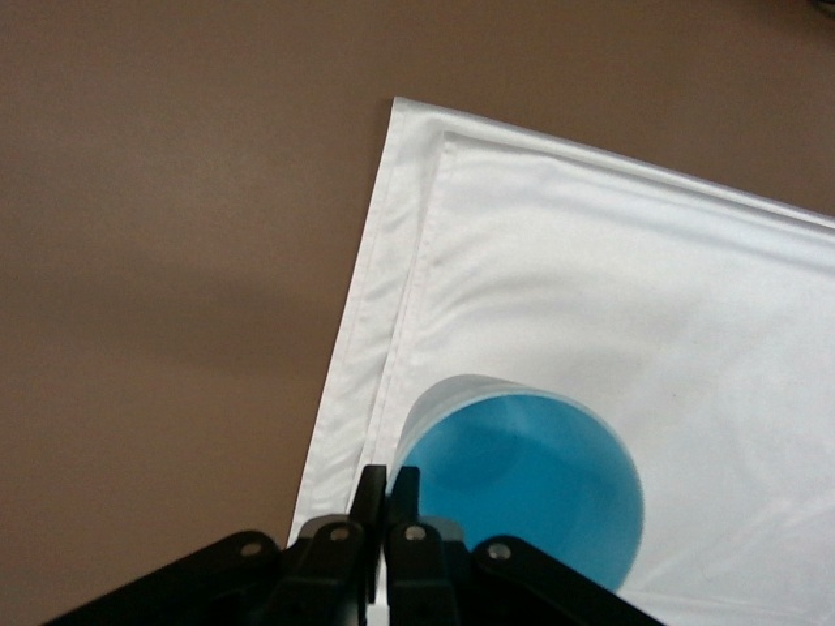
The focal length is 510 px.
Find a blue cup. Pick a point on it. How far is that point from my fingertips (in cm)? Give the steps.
Where the fingertips would meet: at (389, 509), depth ≈ 16.4 cm
Blue cup: at (514, 459), depth ≈ 22.1 cm
Forward = object depth − fingertip depth = 22.1 − 16.4 = 5.7 cm
Right of the fingertips ≈ 5.1 cm
Down from the fingertips ≈ -0.1 cm
Straight-line distance = √(forward² + right² + down²) = √(5.7² + 5.1² + (-0.1)²) = 7.6 cm
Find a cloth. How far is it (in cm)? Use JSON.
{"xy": [656, 296], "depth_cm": 41.0}
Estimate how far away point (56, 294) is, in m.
0.380
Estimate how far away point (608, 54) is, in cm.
38.0
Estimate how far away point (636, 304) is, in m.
0.410
